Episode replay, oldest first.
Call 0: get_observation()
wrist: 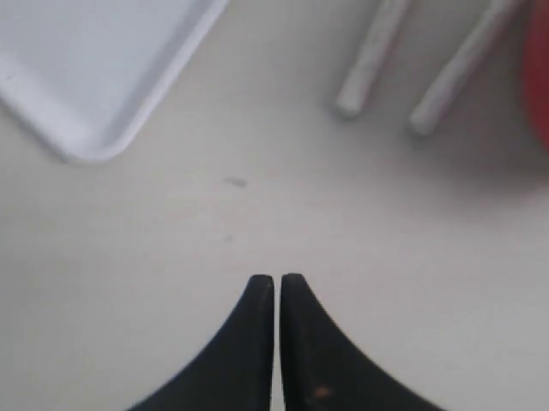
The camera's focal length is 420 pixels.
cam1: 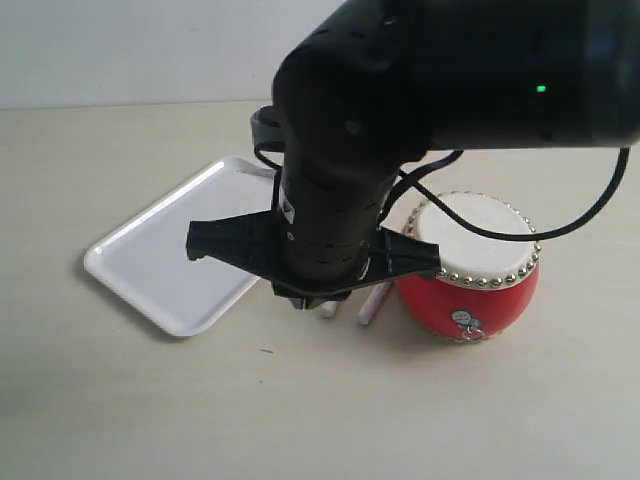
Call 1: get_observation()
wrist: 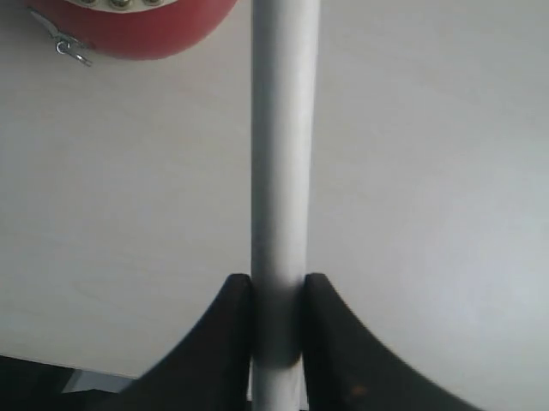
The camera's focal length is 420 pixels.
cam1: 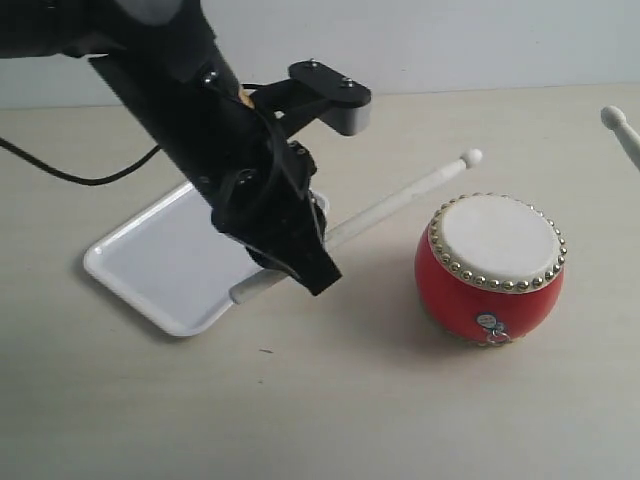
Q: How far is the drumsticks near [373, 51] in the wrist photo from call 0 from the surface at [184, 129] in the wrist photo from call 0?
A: About 113 millimeters
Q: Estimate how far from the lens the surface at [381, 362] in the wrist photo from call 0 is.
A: About 243 millimeters
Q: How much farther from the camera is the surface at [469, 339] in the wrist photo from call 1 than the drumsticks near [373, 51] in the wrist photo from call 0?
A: 116 millimeters
